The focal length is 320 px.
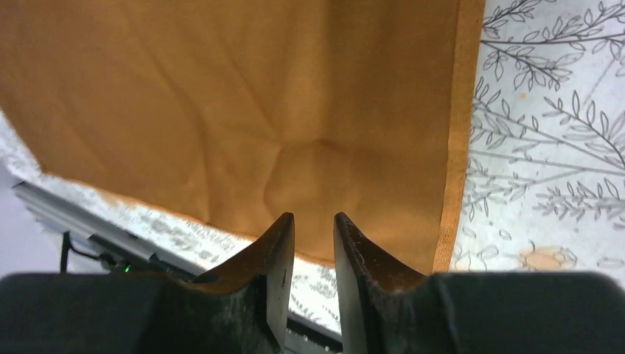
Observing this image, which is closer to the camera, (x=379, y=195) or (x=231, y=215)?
(x=379, y=195)

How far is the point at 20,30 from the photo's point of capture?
0.819 feet

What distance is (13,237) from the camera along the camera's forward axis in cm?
54.8

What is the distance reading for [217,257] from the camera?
0.304 metres

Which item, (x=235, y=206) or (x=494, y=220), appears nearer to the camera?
(x=494, y=220)

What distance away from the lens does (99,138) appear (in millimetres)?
286

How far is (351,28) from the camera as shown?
0.130m

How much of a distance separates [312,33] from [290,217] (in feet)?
0.266

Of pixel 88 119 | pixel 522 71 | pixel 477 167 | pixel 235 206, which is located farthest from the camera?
pixel 88 119

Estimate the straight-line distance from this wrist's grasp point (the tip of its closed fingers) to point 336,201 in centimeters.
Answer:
4.2

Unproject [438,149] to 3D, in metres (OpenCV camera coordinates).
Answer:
(0.055, -0.014, 0.141)

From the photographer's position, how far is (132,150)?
0.270 metres

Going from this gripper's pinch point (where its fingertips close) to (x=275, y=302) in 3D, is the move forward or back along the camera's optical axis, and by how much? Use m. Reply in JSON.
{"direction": "back", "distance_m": 0.064}

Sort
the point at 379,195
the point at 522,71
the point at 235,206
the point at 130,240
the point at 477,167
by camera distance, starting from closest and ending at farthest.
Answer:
1. the point at 522,71
2. the point at 477,167
3. the point at 379,195
4. the point at 235,206
5. the point at 130,240

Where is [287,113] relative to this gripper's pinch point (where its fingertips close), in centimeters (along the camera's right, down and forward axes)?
(-1.4, -5.4, 2.0)

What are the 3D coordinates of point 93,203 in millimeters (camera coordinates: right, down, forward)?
(-268, 27, 382)

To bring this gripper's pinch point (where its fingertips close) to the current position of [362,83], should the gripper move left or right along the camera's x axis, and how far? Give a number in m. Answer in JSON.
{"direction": "right", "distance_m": 0.022}

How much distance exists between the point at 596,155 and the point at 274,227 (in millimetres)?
121

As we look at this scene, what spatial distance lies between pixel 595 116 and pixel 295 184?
0.142m

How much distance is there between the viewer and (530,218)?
0.456 feet

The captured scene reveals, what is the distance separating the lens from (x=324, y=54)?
14.2 centimetres

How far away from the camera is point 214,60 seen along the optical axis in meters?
0.173

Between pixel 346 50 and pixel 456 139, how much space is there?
0.060 m

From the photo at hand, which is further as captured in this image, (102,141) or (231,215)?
(102,141)

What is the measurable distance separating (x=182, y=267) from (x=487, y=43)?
1.187 ft

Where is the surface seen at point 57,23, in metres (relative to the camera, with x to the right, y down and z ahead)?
(-0.181, -0.111, 0.222)

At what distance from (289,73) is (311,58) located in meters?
0.015
